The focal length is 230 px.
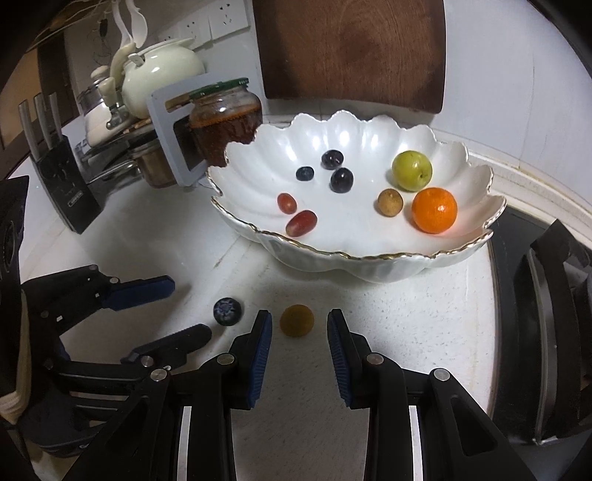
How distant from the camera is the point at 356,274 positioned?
0.13 metres

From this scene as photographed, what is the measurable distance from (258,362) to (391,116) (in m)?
0.35

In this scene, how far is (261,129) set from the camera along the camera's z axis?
0.26 metres

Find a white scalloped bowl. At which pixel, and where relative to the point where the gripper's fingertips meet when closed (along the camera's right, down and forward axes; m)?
[370, 267], offset (0.036, -0.030, -0.017)

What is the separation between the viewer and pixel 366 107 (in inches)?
11.08

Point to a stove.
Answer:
(541, 333)

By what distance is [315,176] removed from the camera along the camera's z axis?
27.7 centimetres

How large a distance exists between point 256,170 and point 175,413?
0.834ft

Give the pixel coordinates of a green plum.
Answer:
(411, 171)

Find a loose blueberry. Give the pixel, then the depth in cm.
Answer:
(228, 311), 15.6 cm

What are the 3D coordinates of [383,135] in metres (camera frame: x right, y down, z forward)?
(0.121, -0.169, 0.278)

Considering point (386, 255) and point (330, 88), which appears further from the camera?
point (330, 88)

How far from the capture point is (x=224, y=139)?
253 mm

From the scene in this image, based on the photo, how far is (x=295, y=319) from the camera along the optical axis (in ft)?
0.48

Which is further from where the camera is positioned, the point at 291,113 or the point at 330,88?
the point at 291,113

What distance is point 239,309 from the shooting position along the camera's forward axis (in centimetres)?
16.2

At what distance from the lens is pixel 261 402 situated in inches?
4.84

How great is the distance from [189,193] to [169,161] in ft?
0.21

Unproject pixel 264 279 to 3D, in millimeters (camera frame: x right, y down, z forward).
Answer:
(-29, 21, 190)

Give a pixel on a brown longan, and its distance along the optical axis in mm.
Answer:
(389, 202), 200 mm

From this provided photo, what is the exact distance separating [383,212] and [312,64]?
9.29 inches

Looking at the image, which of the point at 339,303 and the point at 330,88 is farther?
the point at 330,88

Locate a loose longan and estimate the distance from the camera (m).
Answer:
(296, 320), 0.145 m
